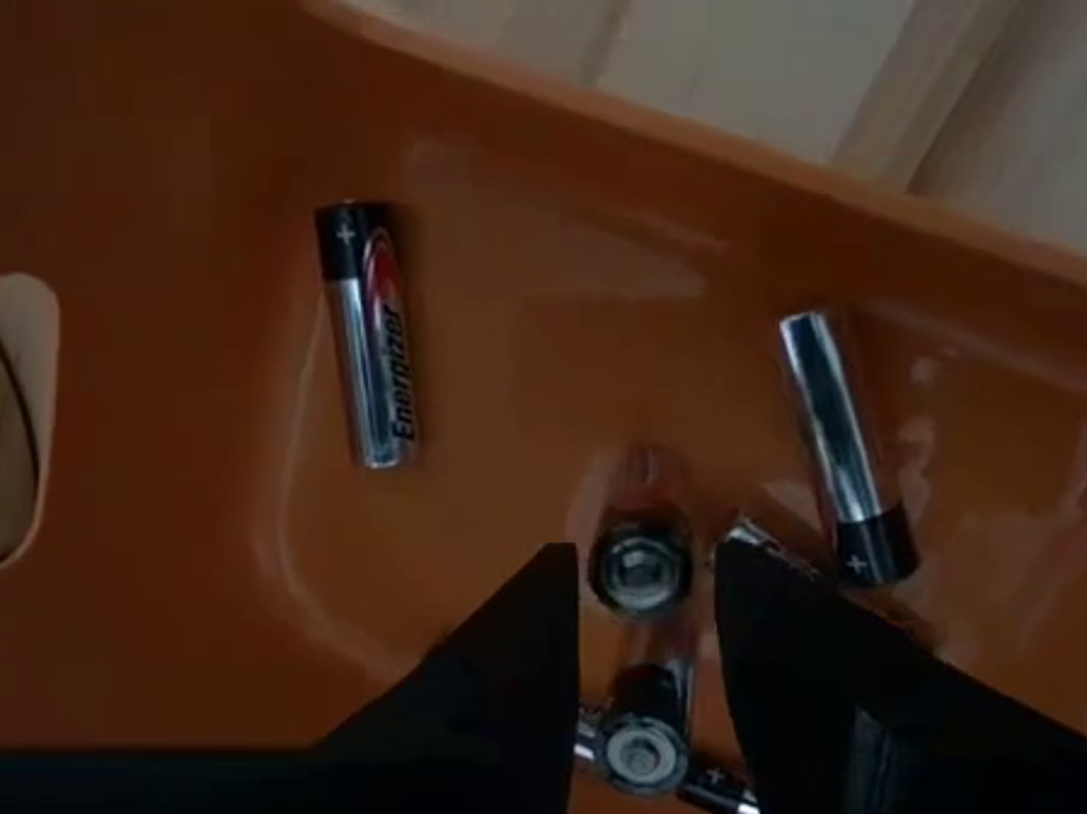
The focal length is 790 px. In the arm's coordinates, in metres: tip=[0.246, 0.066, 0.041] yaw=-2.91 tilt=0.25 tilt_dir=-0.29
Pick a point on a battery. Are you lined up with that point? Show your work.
Battery: pixel (357, 245)
Going straight down, the gripper lands at: (652, 537)
Error right in the picture ≈ -0.057 m
Error up in the picture ≈ 0.046 m
Picture right, in the arm's axes = (cos(yaw), sin(yaw)) = (cos(-2.91), sin(-2.91)) = (-0.973, -0.230)
Picture up, in the arm's axes = (-sin(yaw), cos(yaw)) = (0.230, -0.973)
Move = error right * picture right + error up * picture up = -0.057 * (-0.973, -0.230) + 0.046 * (0.230, -0.973) = (0.066, -0.032) m
New position = tip + move = (0.246, 0.066) + (0.066, -0.032) = (0.312, 0.034) m
Length of the move = sqrt(0.066^2 + (-0.032)^2) = 0.073 m
Lined up (within 0.02 m)? 0.073 >= 0.02, so no
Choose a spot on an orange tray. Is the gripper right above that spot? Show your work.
Orange tray: pixel (100, 146)
Going straight down, the gripper lands at: (652, 537)
Error right in the picture ≈ -0.070 m
Error up in the picture ≈ 0.059 m
Picture right, in the arm's axes = (cos(yaw), sin(yaw)) = (cos(-2.91), sin(-2.91)) = (-0.973, -0.230)
Picture up, in the arm's axes = (-sin(yaw), cos(yaw)) = (0.230, -0.973)
Move = error right * picture right + error up * picture up = -0.070 * (-0.973, -0.230) + 0.059 * (0.230, -0.973) = (0.082, -0.041) m
New position = tip + move = (0.246, 0.066) + (0.082, -0.041) = (0.328, 0.025) m
Length of the move = sqrt(0.082^2 + (-0.041)^2) = 0.092 m
Lined up (within 0.02 m)? 0.092 >= 0.02, so no
